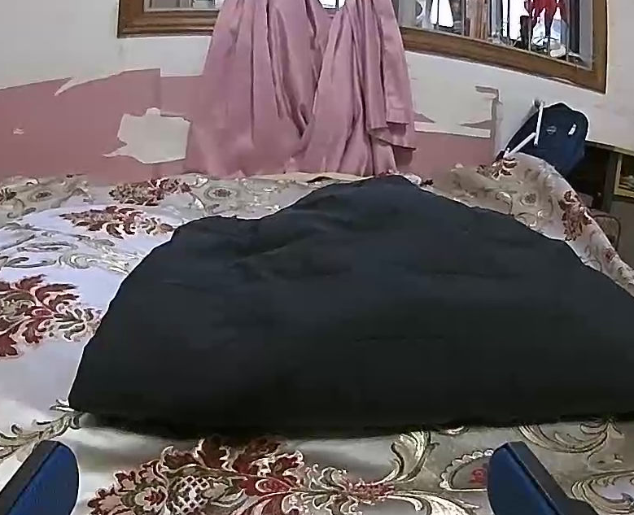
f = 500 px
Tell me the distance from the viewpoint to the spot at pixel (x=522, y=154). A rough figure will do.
The spot at pixel (x=522, y=154) sits about 1.4 m away.
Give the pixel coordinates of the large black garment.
(x=381, y=315)
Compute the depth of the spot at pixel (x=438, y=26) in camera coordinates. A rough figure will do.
Approximately 1.6 m.
